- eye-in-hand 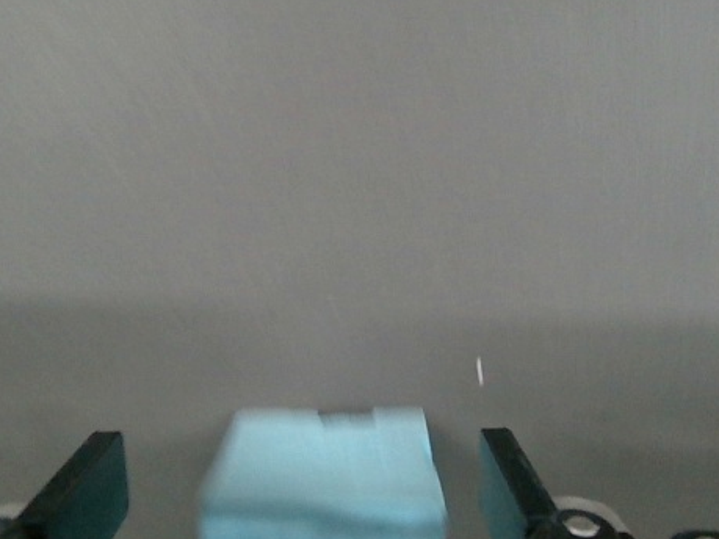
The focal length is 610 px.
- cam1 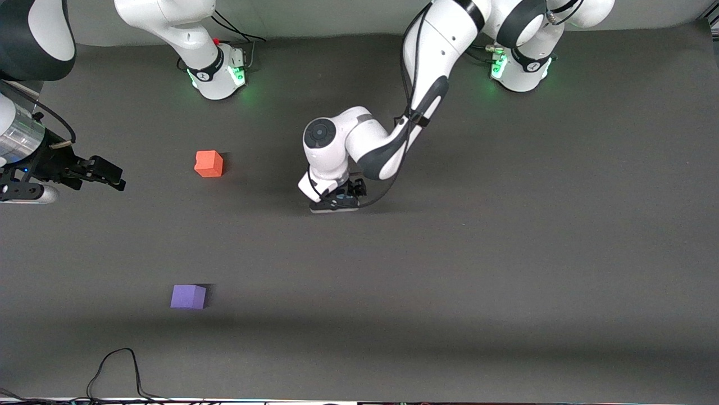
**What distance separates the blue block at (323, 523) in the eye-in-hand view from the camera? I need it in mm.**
approx. 155mm

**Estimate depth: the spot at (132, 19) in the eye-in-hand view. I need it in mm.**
approx. 190mm

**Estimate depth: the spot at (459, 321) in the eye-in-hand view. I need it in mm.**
approx. 205mm

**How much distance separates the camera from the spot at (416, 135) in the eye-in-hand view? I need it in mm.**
approx. 197mm

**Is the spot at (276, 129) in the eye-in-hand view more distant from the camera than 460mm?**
no

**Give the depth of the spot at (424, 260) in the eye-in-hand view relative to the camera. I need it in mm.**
approx. 202mm

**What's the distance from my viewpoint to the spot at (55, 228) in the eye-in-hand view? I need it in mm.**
approx. 199mm

